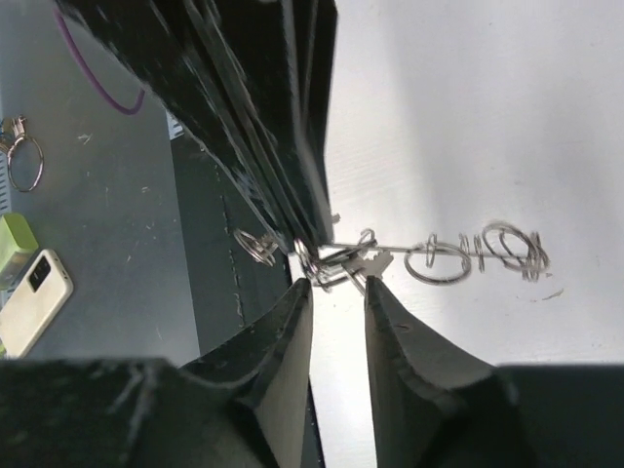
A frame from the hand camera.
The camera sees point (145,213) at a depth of 0.54 metres.
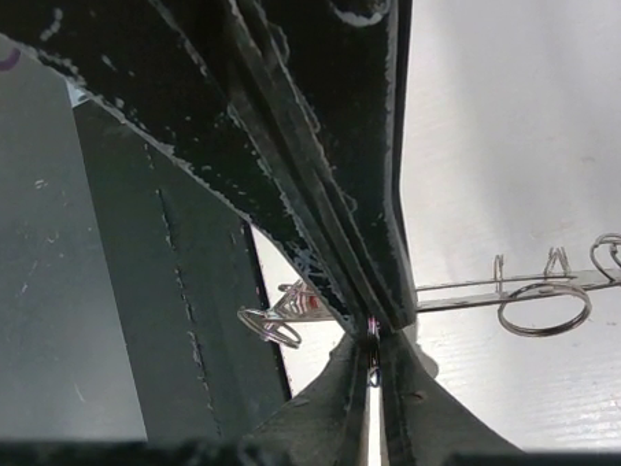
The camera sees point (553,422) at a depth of 0.34 metres.
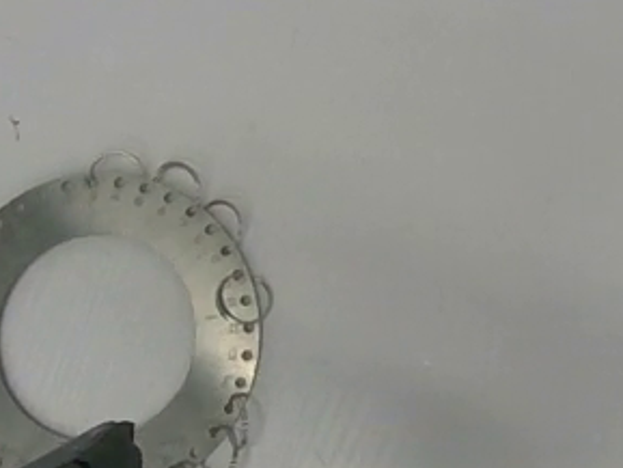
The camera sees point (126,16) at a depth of 0.43 metres.
